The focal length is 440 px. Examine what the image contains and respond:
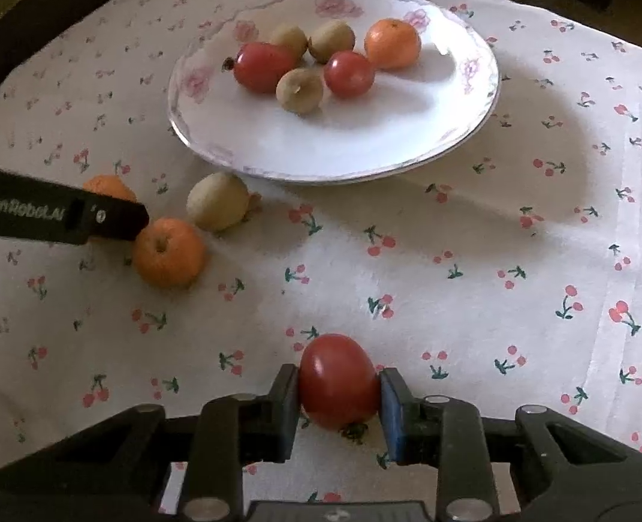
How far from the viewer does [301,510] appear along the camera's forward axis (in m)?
0.057

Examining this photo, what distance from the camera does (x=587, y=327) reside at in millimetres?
175

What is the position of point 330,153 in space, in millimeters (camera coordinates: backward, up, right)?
(-229, 56, 5)

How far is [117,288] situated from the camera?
0.210 meters

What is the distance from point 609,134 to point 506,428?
23.1 centimetres

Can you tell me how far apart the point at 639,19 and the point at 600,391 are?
1081 mm

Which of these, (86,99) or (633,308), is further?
(86,99)

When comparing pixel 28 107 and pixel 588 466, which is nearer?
pixel 588 466

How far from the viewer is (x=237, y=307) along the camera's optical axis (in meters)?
0.200

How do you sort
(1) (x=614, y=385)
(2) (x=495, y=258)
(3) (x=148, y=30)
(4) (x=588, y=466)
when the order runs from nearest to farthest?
1. (4) (x=588, y=466)
2. (1) (x=614, y=385)
3. (2) (x=495, y=258)
4. (3) (x=148, y=30)

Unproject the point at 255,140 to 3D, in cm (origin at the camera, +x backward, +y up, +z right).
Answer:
(-23.8, 6.6, -3.6)

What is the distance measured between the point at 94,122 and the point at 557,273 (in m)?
0.302

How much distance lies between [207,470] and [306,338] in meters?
0.123

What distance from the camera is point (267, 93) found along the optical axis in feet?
0.843

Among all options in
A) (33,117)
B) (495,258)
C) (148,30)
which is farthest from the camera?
(148,30)

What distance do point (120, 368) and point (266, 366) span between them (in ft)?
0.233

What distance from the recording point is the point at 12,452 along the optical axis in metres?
0.171

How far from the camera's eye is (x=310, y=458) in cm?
16.4

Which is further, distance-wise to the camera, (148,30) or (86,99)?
(148,30)

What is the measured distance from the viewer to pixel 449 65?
0.246 meters

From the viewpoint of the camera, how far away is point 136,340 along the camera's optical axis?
0.643ft

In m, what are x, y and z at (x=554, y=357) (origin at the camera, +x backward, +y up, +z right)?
(-0.171, -0.041, 0.101)

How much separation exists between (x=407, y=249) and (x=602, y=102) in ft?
0.602
